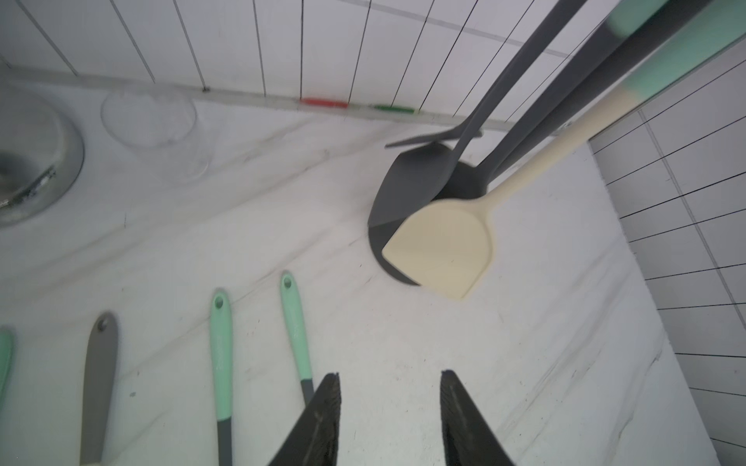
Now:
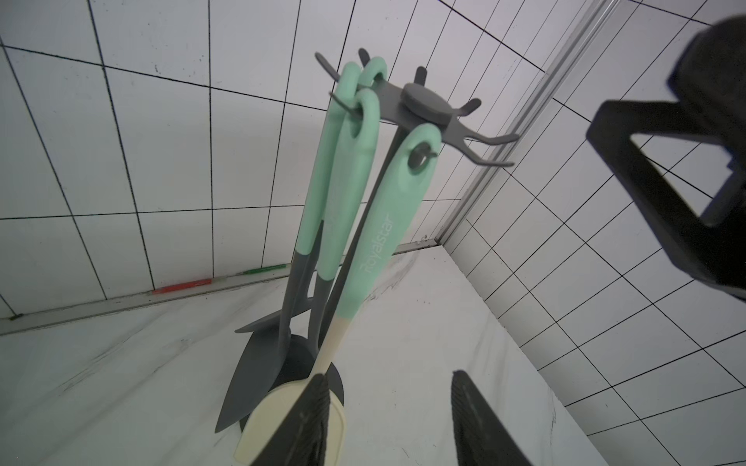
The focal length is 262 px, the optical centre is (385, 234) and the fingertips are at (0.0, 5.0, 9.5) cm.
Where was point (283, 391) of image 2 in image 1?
[447, 205]
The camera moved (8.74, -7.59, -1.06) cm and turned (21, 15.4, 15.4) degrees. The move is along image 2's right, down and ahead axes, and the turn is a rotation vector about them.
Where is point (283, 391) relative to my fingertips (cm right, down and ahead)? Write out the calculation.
Match in image 1: (447, 205)
Lens distortion: small
Without the rotation = (447, 205) rotated by (-21, -15.4, -15.4) degrees = (379, 296)
Parallax in x = 379 − 283 = 96 px
Pixels from centre = 379 − 385 = -6 px
Depth = (focal length × move right − pixels from centre × move ahead) ÷ parallax = (262 × 8.74 − (-6) × (-1.06)) ÷ 96 = (2289.88 − 6.36) ÷ 96 = 2283.52 ÷ 96 = 23.8 cm
Right of the camera ≈ -9.3 cm
Down from the camera ≈ 13.4 cm
Offset = (right, down, depth) − fingertips = (-9.3, 13.4, 23.8) − (0.0, 5.0, 9.5) = (-9.3, 8.4, 14.3) cm
Would the fingertips close on that exact spot? no
